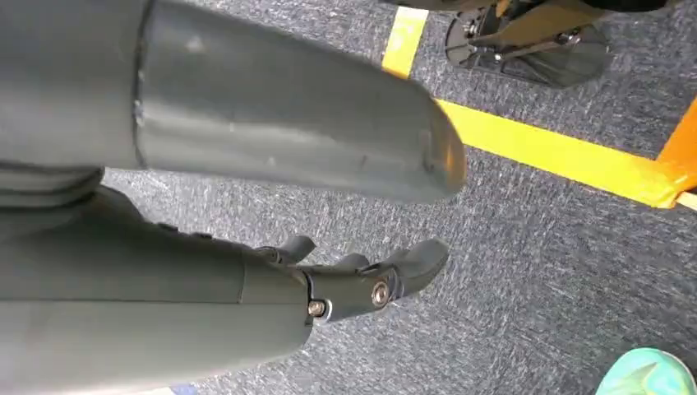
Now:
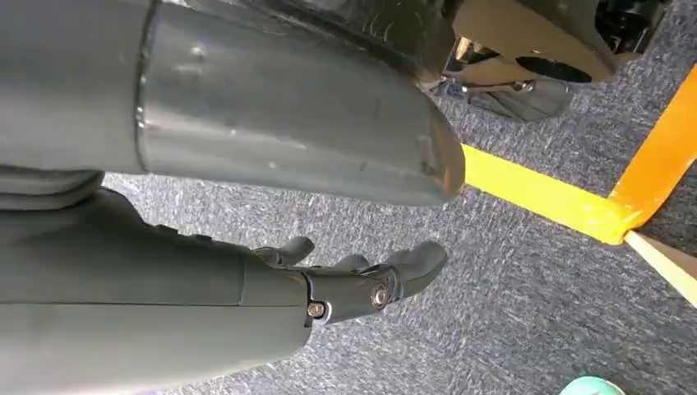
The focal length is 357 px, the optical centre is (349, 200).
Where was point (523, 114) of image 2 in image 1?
[561, 79]
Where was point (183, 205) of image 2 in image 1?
[212, 199]
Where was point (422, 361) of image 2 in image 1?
[462, 341]
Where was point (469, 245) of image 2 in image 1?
[507, 219]
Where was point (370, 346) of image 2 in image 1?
[407, 329]
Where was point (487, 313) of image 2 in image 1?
[529, 287]
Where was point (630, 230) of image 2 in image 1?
[684, 192]
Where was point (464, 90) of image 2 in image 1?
[498, 58]
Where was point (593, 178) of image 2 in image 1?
[640, 140]
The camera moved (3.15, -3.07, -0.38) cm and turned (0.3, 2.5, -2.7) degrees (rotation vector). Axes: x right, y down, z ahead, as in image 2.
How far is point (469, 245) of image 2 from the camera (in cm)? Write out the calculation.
Same point in image 1: (507, 219)
Lens distortion: small
Without the rotation = (507, 219) rotated by (-0.3, -2.5, 2.7) degrees = (488, 227)
Shift in x = 488 - 469 = 19 px
Pixels from centre = 488 - 349 = 139 px
Depth = (focal length · move right - pixels from centre · move ahead) / shift = (357 · 3.15 - 139 · (-0.38)) / 19 = (1124.55 - (-52.82)) / 19 = 1177.37 / 19 = 62.0 cm
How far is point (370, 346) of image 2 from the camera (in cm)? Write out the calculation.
Same point in image 1: (407, 329)
Lens distortion: small
Without the rotation = (407, 329) rotated by (-0.3, -2.5, 2.7) degrees = (385, 333)
Shift in x = 385 - 370 = 15 px
Pixels from centre = 385 - 349 = 36 px
Depth = (focal length · move right - pixels from centre · move ahead) / shift = (357 · 3.15 - 36 · (-0.38)) / 15 = (1124.55 - (-13.68)) / 15 = 1138.23 / 15 = 75.9 cm
